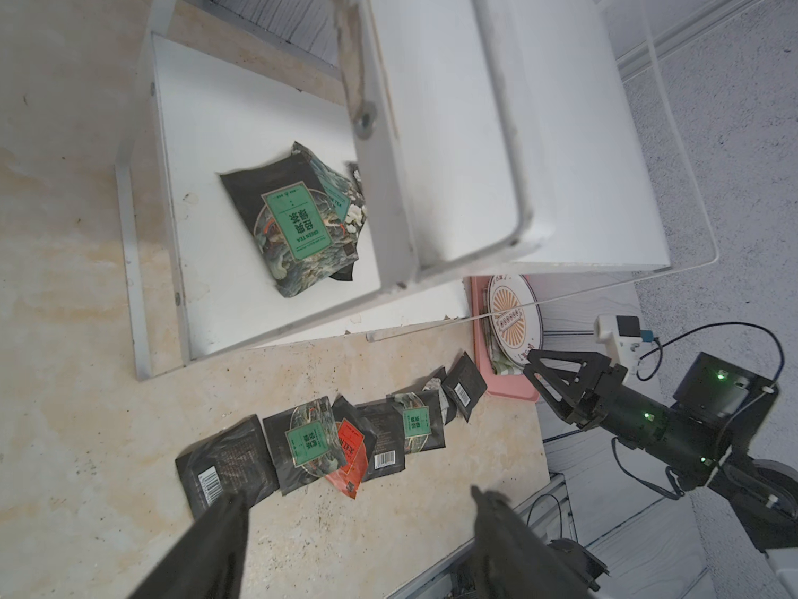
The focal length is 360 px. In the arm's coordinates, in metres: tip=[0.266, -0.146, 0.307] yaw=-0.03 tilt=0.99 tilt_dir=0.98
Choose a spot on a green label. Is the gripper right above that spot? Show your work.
Green label: pixel (291, 204)
Where the gripper would land: (138, 449)
Error right in the picture: about 0.042 m
Error up in the picture: about 0.158 m
Picture right, in the arm's axes = (cos(yaw), sin(yaw)) = (cos(-0.03), sin(-0.03)) = (1.000, -0.030)
Picture up, in the arm's axes = (-sin(yaw), cos(yaw)) = (0.030, 1.000)
Move = error right * picture right + error up * picture up = 0.042 * (1.000, -0.030) + 0.158 * (0.030, 1.000) = (0.047, 0.157) m
Target = tip + move = (0.266, -0.146) + (0.047, 0.157) = (0.313, 0.011) m
Length of the move = sqrt(0.047^2 + 0.157^2) = 0.164 m
Lined up (within 0.02 m)? 0.164 >= 0.02, so no
